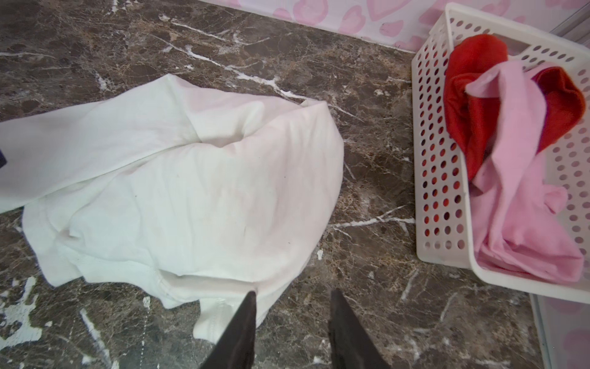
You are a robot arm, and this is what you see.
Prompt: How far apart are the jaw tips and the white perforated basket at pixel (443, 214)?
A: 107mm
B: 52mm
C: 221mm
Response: C

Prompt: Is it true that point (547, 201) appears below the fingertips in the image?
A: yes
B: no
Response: B

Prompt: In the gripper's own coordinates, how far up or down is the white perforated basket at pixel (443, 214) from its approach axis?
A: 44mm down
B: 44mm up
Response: A

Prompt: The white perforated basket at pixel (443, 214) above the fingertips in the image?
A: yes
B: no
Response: A

